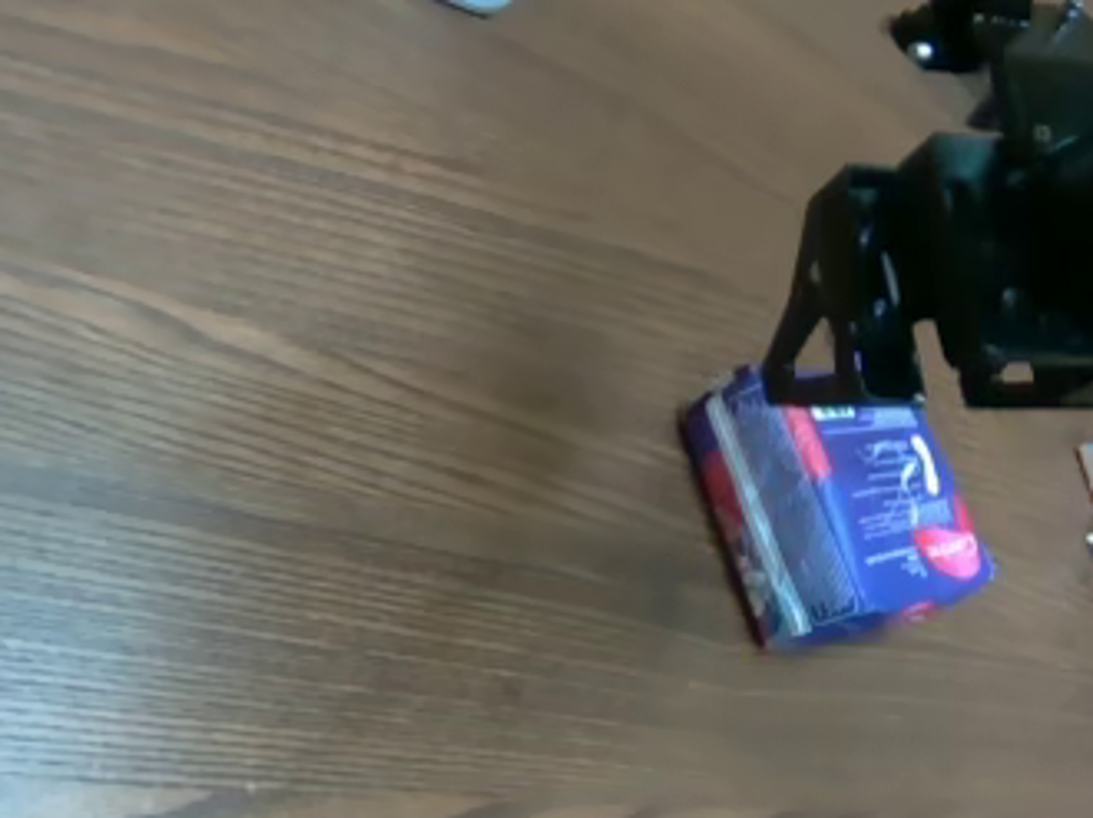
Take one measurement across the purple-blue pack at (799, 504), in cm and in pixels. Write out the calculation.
True size ≈ 11.1 cm
Endpoints: (723, 533), (940, 453)
Size in pixels = √((940 − 723)² + (533 − 453)²) = 231 px
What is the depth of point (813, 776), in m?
0.471
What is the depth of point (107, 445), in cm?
33.0
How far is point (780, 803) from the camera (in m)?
0.452
